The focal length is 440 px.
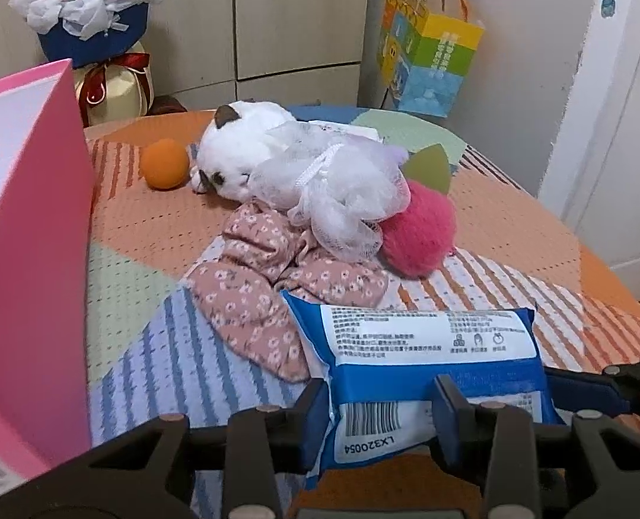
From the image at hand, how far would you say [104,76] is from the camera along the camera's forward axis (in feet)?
2.14

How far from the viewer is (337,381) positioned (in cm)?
15.0

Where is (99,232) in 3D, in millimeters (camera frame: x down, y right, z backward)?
(-22, -164, -299)

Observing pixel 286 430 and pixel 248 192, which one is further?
pixel 248 192

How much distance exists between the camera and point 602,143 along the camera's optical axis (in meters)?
0.63

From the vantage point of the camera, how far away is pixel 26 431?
0.12 m

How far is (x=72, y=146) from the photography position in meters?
0.27

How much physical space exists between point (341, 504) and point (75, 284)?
188 millimetres

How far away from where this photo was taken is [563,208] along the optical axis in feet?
2.34

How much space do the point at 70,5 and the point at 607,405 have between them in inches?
29.33

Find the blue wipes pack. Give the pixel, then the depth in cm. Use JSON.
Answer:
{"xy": [422, 359], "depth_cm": 15.7}

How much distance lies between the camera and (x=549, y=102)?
59.3cm

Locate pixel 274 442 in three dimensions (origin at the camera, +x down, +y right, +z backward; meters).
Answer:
(0.042, -0.011, -0.095)

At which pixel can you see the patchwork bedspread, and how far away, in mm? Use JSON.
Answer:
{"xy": [493, 228], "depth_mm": 317}

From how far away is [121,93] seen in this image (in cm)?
68.2

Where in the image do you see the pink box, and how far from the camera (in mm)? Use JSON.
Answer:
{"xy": [36, 252], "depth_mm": 172}

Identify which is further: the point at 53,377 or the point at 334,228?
the point at 334,228

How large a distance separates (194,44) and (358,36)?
425 mm

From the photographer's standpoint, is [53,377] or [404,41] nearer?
[53,377]

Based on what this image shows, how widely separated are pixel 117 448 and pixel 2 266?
96 mm

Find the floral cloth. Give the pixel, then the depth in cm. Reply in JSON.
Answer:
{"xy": [255, 276], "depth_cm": 23.2}
